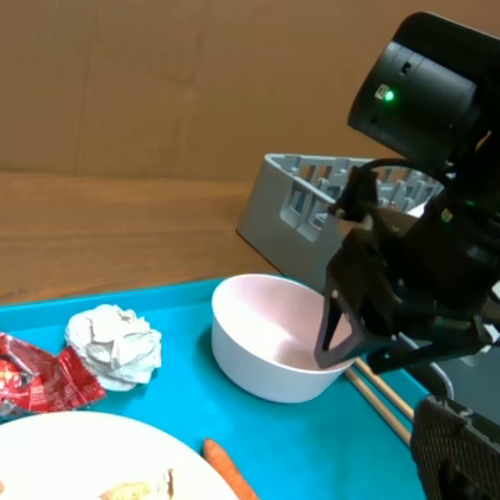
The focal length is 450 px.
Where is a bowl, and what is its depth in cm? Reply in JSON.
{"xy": [265, 307], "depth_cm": 39.8}
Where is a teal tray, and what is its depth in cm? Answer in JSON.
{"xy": [318, 450], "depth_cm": 31.1}
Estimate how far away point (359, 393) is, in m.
0.372
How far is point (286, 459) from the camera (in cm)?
30.0
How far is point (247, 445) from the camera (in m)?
0.302
